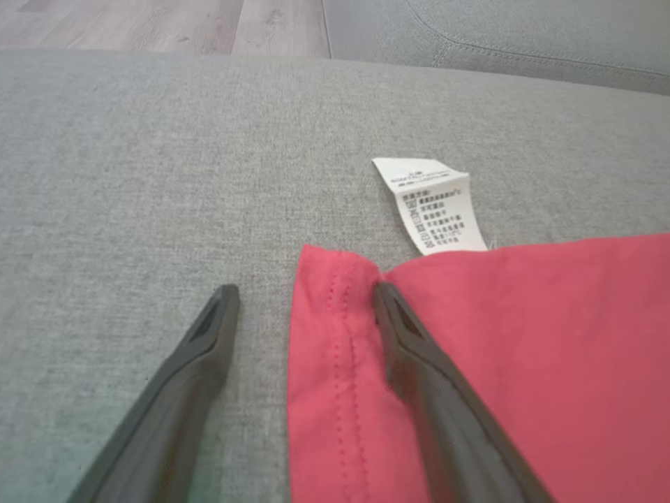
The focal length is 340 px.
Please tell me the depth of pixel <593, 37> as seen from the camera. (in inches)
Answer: 15.5
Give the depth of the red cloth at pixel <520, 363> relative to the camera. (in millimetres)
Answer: 96
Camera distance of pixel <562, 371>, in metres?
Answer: 0.096
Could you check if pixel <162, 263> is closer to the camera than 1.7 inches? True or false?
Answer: False.
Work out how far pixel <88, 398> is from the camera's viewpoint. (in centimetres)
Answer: 7.6
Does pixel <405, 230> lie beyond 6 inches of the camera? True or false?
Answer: False.
